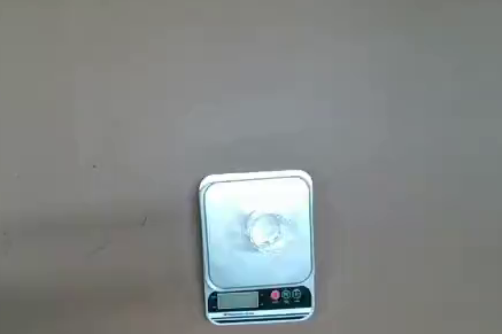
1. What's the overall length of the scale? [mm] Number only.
203
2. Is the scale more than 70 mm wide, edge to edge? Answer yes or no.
Yes.
